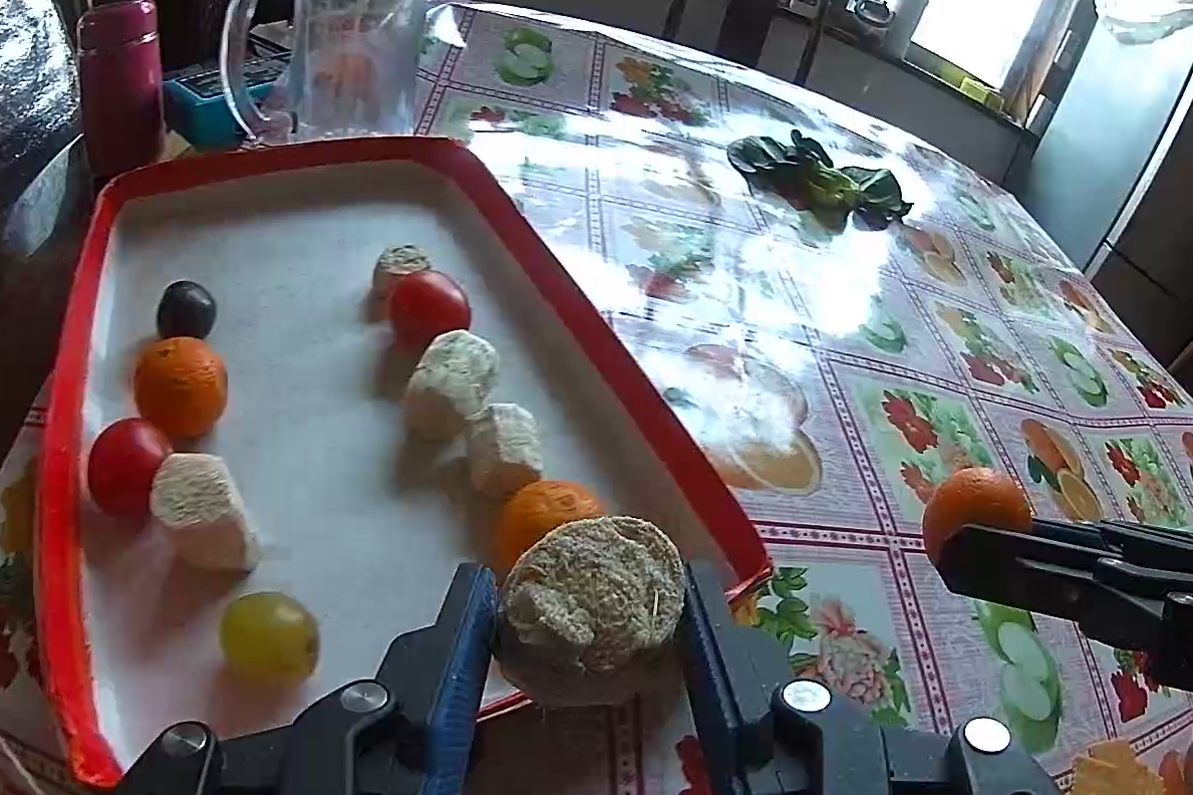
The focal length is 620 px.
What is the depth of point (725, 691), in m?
0.08
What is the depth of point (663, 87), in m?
0.50
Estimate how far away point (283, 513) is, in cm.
18.1
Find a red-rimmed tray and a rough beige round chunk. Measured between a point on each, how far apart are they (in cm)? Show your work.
Red-rimmed tray: pixel (364, 515), depth ≈ 18.9 cm
Rough beige round chunk: pixel (593, 596), depth ≈ 10.5 cm
Difference in the image plane ≈ 7.2 cm
Depth difference = 18.9 - 10.5 = 8.4 cm
Total distance = √(difference in the image plane² + depth difference²) = √(7.2² + 8.4²) = 11.1 cm
